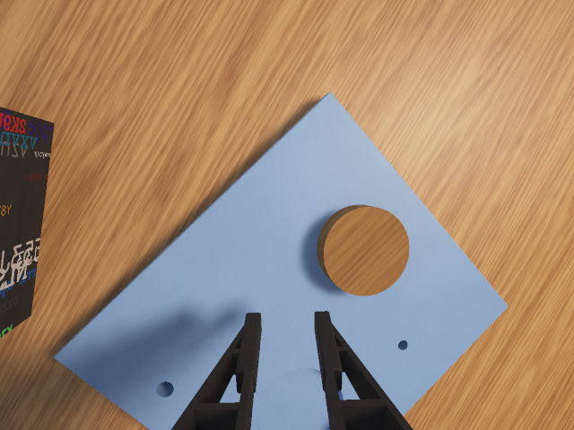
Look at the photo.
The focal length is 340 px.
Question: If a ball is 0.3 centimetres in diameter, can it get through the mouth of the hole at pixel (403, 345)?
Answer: Yes

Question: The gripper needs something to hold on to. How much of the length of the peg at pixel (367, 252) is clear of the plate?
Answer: 1.2 centimetres

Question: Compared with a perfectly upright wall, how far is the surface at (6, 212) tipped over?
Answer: 0 degrees

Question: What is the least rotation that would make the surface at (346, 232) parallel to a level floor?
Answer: 0 degrees

